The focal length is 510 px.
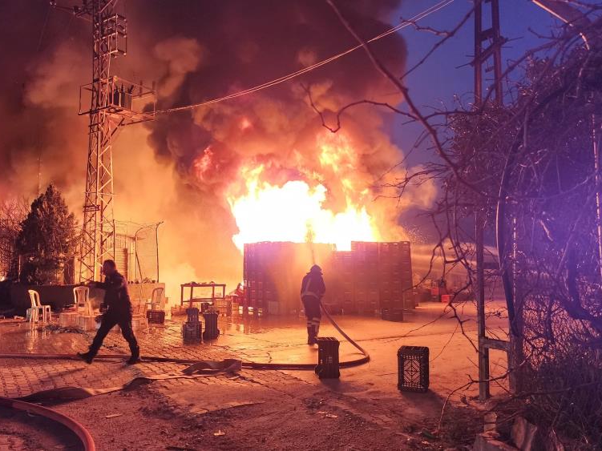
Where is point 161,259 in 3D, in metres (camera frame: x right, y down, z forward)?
(-9.92, 2.39, 35.46)

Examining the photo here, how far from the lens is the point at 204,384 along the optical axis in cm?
681

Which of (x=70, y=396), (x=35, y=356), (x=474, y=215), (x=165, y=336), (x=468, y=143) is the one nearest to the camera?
(x=468, y=143)

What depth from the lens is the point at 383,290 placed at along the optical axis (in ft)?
56.6

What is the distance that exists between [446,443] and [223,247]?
113ft

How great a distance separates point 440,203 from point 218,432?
3.37m

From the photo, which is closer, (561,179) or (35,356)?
(561,179)

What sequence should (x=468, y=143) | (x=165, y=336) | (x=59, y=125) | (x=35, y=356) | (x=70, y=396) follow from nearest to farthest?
(x=468, y=143) → (x=70, y=396) → (x=35, y=356) → (x=165, y=336) → (x=59, y=125)

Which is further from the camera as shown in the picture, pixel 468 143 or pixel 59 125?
pixel 59 125

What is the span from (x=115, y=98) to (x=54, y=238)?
6.00m

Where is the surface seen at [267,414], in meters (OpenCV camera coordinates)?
(-0.37, 2.07, 5.54)

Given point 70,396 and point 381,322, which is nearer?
point 70,396

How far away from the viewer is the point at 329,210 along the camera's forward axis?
2356 centimetres

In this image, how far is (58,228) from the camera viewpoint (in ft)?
58.1

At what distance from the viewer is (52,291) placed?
55.4 feet

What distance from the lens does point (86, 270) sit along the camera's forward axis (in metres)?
19.1

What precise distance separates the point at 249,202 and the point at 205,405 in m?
18.8

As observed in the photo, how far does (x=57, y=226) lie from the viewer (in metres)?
17.7

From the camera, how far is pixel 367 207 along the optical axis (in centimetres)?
2390

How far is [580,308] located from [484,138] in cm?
187

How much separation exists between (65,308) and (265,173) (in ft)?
38.0

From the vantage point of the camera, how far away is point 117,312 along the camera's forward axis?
8.30 m

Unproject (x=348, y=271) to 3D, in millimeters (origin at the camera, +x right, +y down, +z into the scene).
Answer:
(1557, 1550, 17098)
